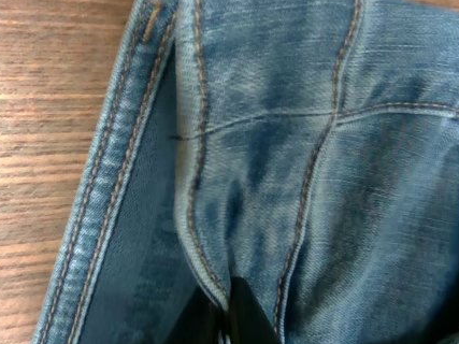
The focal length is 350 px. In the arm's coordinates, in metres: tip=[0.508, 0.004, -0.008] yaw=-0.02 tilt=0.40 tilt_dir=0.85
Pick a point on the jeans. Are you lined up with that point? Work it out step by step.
Jeans: pixel (329, 160)
Spot straight below the gripper: (220, 291)
Offset right in the picture: about 0.033 m
Offset up in the picture: about 0.036 m
Picture right, in the arm's axes = (cos(yaw), sin(yaw)) = (cos(-0.02), sin(-0.02)) = (1.000, -0.020)
Picture up, in the arm's axes = (-sin(yaw), cos(yaw)) = (0.020, 1.000)
Move = offset right * picture right + offset up * picture up = 0.033 * (1.000, -0.020) + 0.036 * (0.020, 1.000) = (0.034, 0.035) m
Target = tip + move = (0.508, 0.004) + (0.034, 0.035) = (0.542, 0.039) m
Length of the move = sqrt(0.034^2 + 0.035^2) = 0.049 m
Lined up (within 0.02 m)? 0.049 >= 0.02, so no
